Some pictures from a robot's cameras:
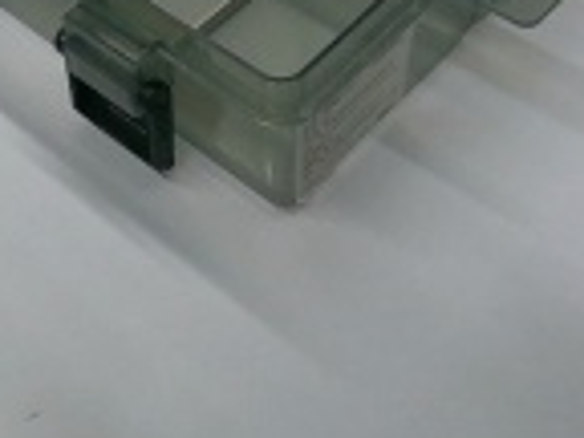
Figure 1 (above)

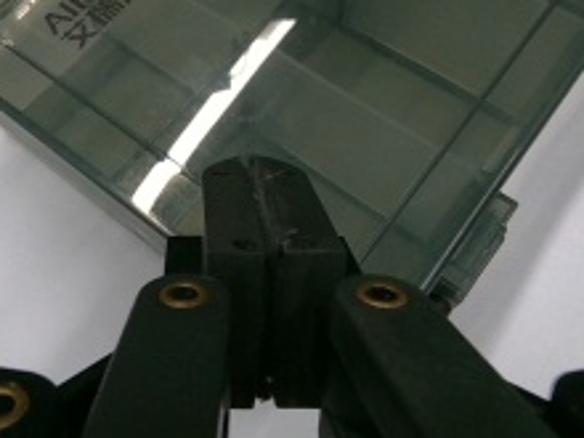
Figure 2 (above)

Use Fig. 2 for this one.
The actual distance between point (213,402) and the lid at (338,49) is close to 6.0 in.
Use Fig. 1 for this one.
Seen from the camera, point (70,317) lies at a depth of 6.5 in.
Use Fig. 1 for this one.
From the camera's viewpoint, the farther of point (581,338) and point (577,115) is point (577,115).
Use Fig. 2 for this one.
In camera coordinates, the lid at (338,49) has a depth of 7.4 in.
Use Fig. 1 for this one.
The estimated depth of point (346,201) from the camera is 7.1 in.
